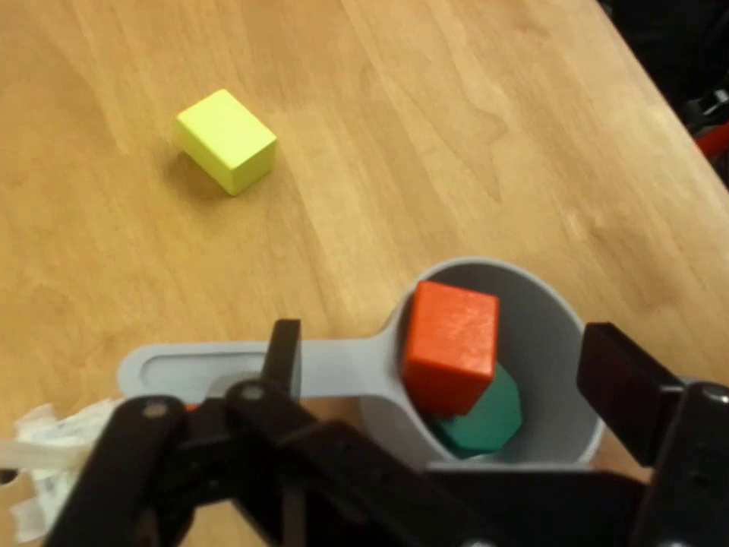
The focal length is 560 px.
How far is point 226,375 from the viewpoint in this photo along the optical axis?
0.17 m

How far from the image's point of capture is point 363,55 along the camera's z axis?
329 mm

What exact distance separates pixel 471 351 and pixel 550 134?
0.737ft

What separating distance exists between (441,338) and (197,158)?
0.472 feet

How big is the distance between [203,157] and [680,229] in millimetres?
293

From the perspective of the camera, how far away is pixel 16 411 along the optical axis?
19.2cm

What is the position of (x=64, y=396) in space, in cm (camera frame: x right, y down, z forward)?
(-11.0, 4.5, 19.9)

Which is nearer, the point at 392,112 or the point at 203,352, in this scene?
the point at 203,352

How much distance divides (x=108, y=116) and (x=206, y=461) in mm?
200

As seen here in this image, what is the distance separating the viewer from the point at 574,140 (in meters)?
0.36

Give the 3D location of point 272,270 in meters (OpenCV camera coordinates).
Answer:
(-0.041, -0.002, 0.250)

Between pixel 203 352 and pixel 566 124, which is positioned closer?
pixel 203 352

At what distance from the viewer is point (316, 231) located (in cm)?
26.7

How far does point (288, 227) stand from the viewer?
262mm

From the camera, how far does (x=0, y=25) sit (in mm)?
254

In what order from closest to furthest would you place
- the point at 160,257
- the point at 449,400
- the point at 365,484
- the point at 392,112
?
the point at 365,484
the point at 449,400
the point at 160,257
the point at 392,112

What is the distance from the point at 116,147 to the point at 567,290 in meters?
0.24

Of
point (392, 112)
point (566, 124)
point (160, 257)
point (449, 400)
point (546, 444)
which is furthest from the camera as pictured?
point (566, 124)

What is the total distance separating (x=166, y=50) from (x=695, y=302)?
32.6 cm

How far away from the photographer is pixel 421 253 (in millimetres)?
282

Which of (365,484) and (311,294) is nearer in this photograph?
(365,484)

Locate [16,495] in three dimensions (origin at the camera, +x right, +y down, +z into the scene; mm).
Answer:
(-117, 75, 182)

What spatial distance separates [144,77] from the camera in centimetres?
26.9
